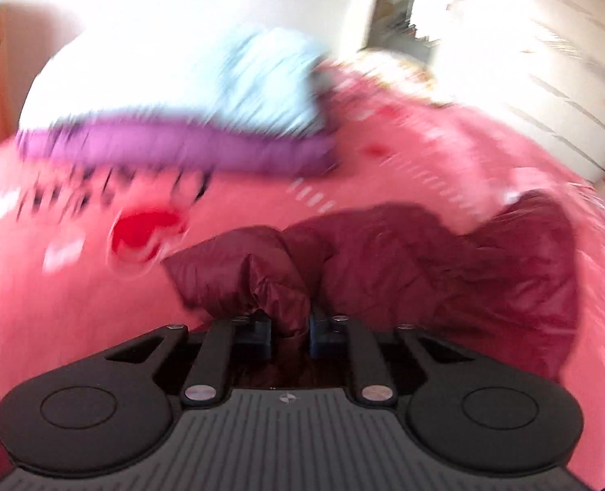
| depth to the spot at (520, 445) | 3.7 cm |
